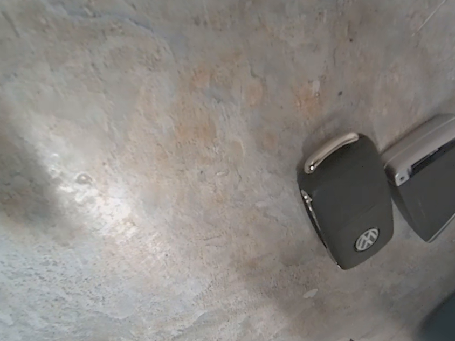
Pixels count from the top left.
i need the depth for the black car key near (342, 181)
~13.3 centimeters
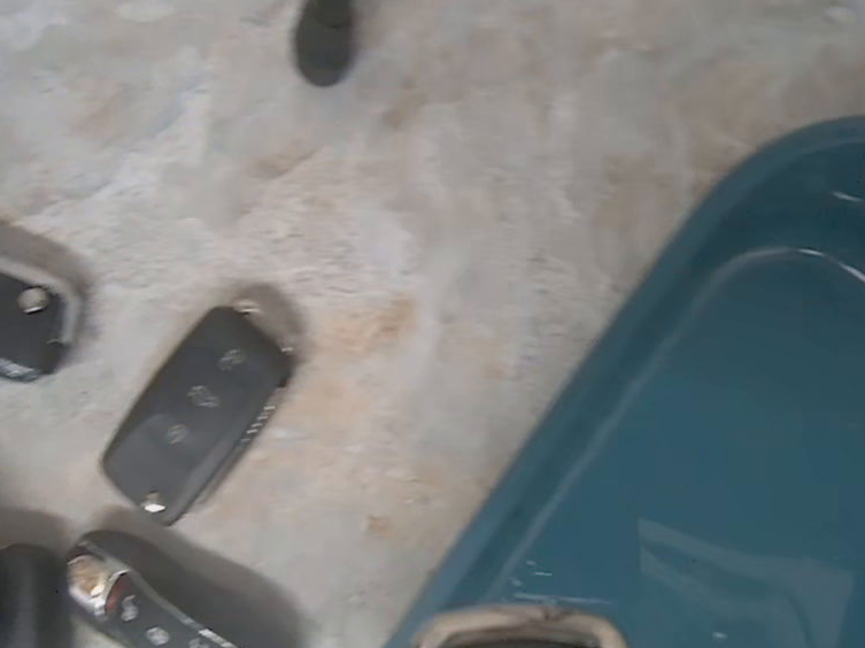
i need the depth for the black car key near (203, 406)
~24.5 centimeters
